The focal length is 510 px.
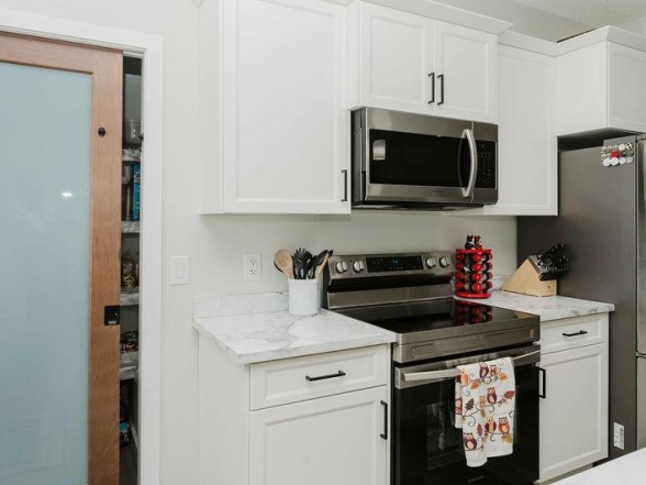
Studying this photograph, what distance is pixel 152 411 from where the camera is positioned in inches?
86.8

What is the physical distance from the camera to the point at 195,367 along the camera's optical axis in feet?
7.50

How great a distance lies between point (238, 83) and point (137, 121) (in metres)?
1.07

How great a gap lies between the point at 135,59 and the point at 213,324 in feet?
3.93

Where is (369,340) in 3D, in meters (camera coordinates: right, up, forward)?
(0.17, -0.35, 1.87)

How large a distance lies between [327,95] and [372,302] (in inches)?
39.1

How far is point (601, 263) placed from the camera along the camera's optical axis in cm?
257

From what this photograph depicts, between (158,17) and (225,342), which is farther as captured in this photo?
(158,17)

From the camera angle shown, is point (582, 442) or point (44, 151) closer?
point (44, 151)

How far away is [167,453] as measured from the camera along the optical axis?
7.39 feet

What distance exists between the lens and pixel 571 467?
2.44m

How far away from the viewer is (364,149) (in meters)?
2.12

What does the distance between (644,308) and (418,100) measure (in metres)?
1.47

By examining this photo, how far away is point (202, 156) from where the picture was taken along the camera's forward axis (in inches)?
88.3

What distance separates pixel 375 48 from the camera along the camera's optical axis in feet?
7.02

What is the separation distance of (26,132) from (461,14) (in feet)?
6.20

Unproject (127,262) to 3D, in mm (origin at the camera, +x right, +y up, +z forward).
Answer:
(-1062, -106, 2877)

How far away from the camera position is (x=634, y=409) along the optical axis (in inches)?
96.0

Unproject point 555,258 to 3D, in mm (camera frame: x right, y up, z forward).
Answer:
(1271, -89, 2748)

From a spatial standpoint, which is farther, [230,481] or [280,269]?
[280,269]

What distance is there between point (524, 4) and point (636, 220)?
5.18 feet
